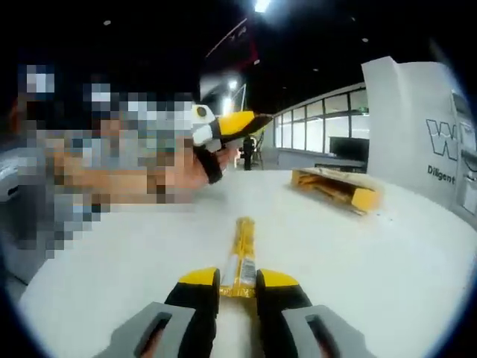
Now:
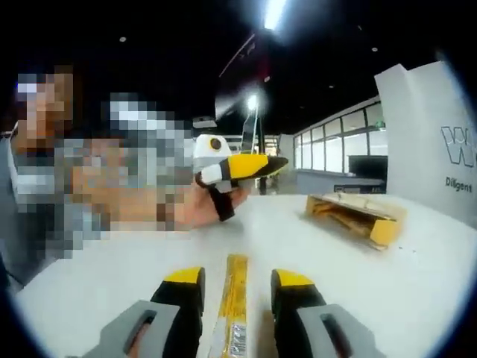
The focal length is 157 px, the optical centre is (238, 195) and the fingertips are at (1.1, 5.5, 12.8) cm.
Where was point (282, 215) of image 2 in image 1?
[268, 186]
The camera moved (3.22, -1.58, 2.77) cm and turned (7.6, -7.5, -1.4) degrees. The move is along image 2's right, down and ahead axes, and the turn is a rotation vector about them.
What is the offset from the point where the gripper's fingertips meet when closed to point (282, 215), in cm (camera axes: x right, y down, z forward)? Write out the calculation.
Match in image 1: (268, 186)
Lens distortion: small
With the camera's turn undone = (268, 186) rotated by (-7.6, 7.5, 1.4) degrees = (290, 208)
Disparity in x = 290 - 282 = 8 px, too small to triangulate
Depth ~ 37.7 cm
Right of the camera = (x - centre x) * depth / focal length = (282 - 238) * 37.7 / 157 = 10.6 cm
Down from the camera = (y - centre y) * depth / focal length = (215 - 195) * 37.7 / 157 = 4.8 cm
From the fingertips = (right, down, depth) - fingertips = (10.6, 4.8, 37.7) - (1.1, 5.5, 12.8) = (9.5, -0.7, 24.9) cm
Is that point where the fingertips would close? no
